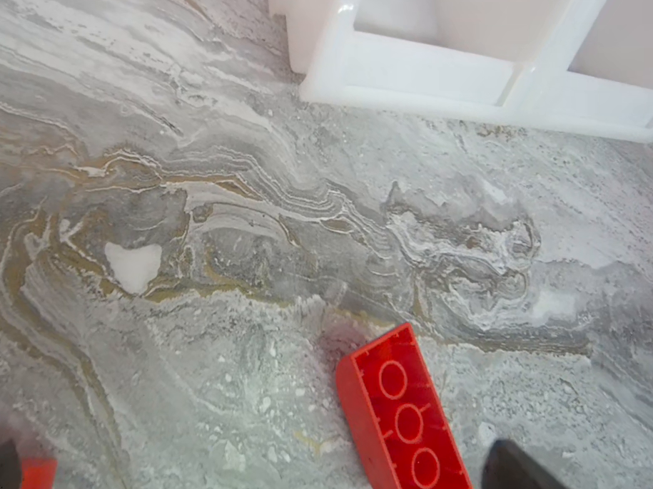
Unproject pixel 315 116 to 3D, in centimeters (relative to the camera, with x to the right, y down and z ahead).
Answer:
(-0.6, -5.8, 22.8)

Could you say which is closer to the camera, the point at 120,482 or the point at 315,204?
the point at 120,482

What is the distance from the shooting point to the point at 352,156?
235 mm

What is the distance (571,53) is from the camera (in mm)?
238

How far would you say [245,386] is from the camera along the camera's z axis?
0.621ft

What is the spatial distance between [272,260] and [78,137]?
9.0cm

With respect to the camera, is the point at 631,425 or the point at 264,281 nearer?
the point at 264,281

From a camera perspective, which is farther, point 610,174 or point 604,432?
point 610,174

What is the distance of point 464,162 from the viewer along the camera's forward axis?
27.4 cm

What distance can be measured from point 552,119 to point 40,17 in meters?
0.247

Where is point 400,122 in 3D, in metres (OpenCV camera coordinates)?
(0.037, -0.060, 0.255)

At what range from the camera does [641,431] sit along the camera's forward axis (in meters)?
0.305

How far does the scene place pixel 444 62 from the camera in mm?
214

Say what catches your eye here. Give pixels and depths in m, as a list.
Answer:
- red lego (401, 430): 0.205 m

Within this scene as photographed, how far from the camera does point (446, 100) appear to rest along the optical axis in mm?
226

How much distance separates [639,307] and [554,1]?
0.623ft

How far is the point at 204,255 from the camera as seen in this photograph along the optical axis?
0.188m

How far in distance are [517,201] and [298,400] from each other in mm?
168
